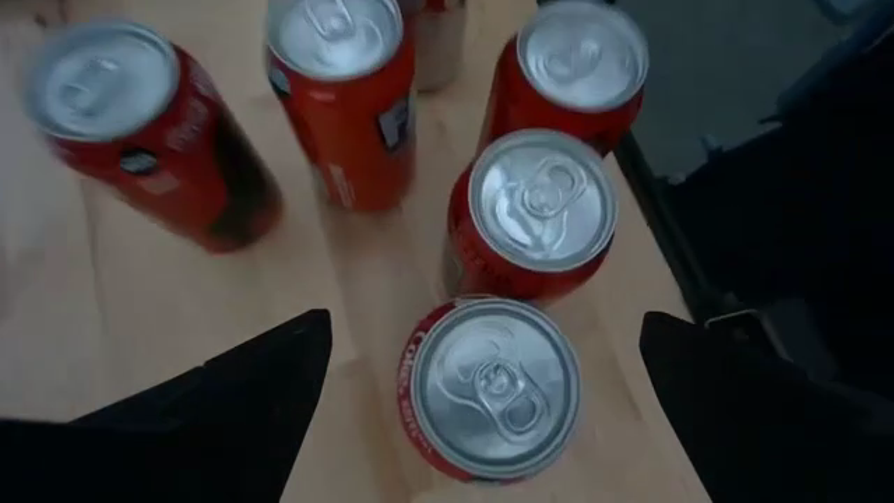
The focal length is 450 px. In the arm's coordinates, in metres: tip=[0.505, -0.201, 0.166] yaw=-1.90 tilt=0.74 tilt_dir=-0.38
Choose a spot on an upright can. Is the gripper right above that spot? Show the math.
Upright can: at (492, 387)
Where the gripper would land: (477, 360)
Gap right in the picture: about 0.004 m
Gap up in the picture: about -0.008 m
Picture right, in the arm's axes = (cos(yaw), sin(yaw)) = (cos(-1.90), sin(-1.90)) = (-0.323, -0.946)
Picture up, in the arm's axes = (-sin(yaw), cos(yaw)) = (0.946, -0.323)
Move = gap right * picture right + gap up * picture up = 0.004 * (-0.323, -0.946) + (-0.008) * (0.946, -0.323) = (-0.009, -0.001) m
New position = tip + move = (0.505, -0.201) + (-0.009, -0.001) = (0.496, -0.202) m
Distance to move = sqrt((-0.009)^2 + (-0.001)^2) = 0.009 m
Lined up (within 0.02 m)? 0.009 < 0.02, so yes
